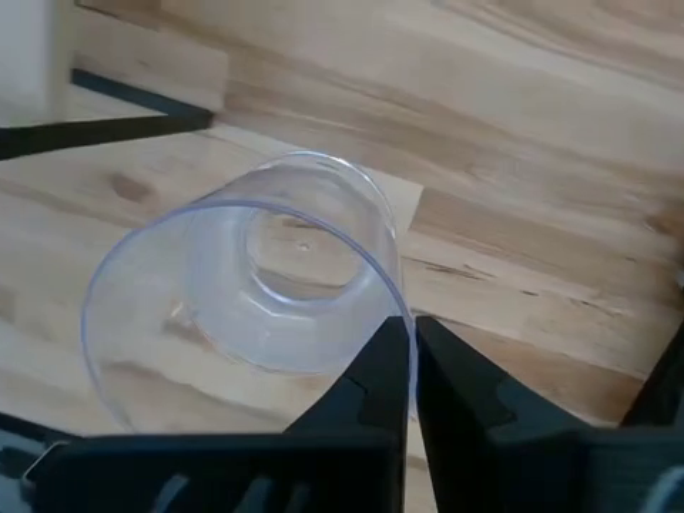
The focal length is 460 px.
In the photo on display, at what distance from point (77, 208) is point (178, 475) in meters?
0.377

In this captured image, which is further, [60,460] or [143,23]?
[143,23]

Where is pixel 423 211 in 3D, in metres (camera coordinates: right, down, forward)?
(0.057, -0.031, 0.315)

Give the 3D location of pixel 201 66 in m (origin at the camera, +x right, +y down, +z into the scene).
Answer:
(-0.091, -0.125, 0.308)

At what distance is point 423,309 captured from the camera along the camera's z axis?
33.9 cm

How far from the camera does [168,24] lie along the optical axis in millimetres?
303

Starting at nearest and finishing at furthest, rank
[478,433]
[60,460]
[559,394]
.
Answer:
[60,460] < [478,433] < [559,394]

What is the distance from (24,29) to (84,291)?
191mm

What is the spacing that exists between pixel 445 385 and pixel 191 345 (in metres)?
0.339

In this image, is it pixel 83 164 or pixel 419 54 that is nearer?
pixel 419 54

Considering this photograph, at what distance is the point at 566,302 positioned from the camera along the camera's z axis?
32.0cm

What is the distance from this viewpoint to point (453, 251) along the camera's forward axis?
12.63 inches

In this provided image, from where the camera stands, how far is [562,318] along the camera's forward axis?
32.4 cm

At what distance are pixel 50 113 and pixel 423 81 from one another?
0.262m

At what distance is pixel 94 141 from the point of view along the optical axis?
0.205 m

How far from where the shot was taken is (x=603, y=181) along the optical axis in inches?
11.35

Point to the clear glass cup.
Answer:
(248,298)

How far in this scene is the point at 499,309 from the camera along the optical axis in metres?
0.330
